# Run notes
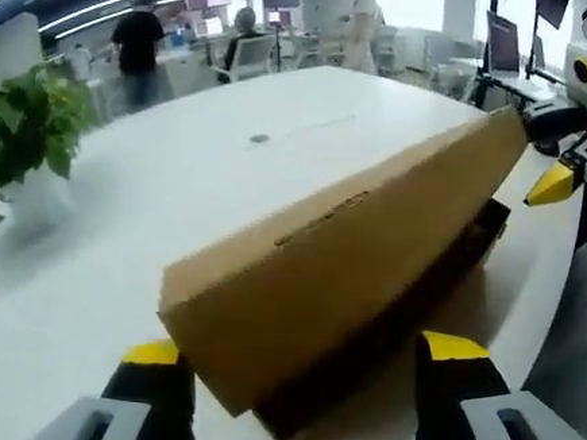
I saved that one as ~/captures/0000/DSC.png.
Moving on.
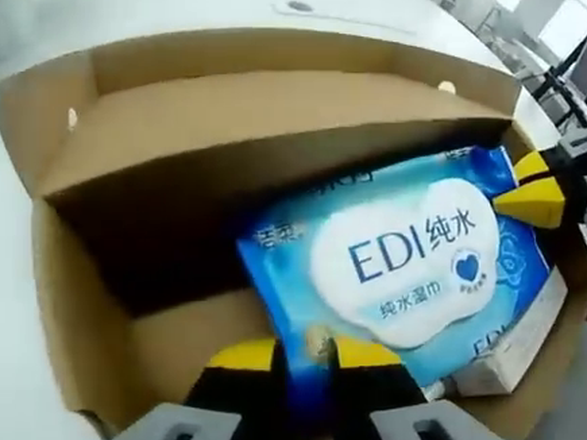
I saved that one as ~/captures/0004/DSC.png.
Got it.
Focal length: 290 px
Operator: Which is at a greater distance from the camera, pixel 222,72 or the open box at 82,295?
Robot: Pixel 222,72 is further away.
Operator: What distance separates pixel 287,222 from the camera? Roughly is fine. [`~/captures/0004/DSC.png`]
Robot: I'd say 125 millimetres.
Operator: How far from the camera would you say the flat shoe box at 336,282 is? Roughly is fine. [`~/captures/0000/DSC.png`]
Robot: Around 98 millimetres.
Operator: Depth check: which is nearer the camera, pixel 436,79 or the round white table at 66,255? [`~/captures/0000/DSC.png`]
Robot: The closer one is the round white table at 66,255.
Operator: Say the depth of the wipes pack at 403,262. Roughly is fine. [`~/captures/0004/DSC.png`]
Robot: Maybe 124 millimetres.
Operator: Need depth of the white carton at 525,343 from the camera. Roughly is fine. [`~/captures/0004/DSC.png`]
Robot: It's about 109 millimetres away.
